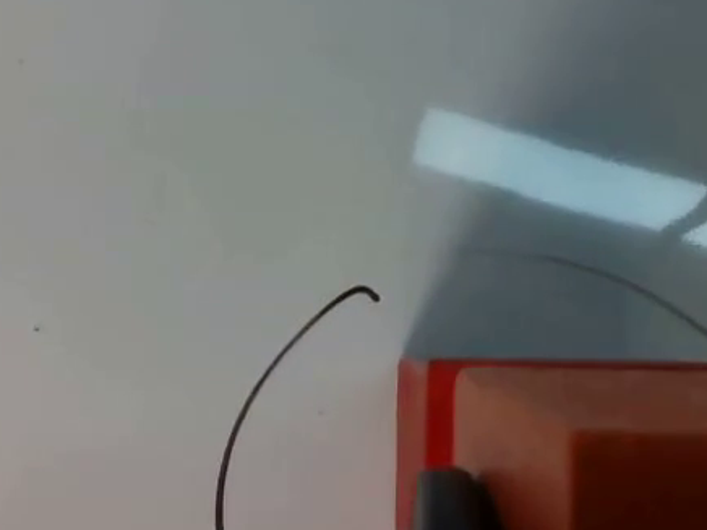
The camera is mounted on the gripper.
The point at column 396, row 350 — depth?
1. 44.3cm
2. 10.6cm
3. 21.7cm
3
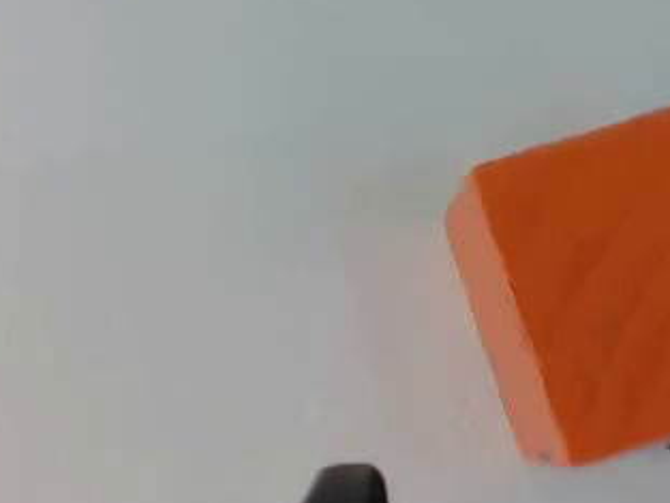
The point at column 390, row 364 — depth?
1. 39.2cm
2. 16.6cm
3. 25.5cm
3
